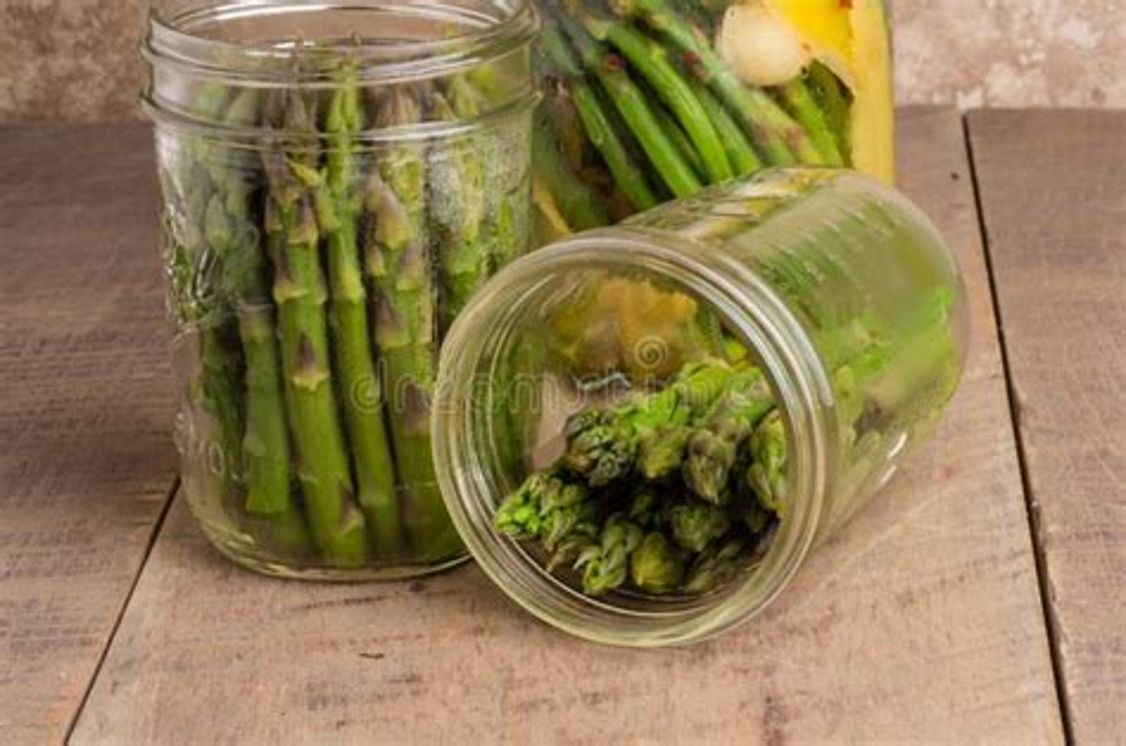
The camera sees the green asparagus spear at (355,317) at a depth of 0.715 meters.
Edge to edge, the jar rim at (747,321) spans 0.087 meters.
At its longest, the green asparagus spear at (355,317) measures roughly 0.104 meters.
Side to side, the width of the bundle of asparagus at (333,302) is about 0.059 meters.
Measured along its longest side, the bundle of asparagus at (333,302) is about 0.106 meters.
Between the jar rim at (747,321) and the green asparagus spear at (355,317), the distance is 0.084 meters.
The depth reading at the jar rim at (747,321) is 0.694 meters.
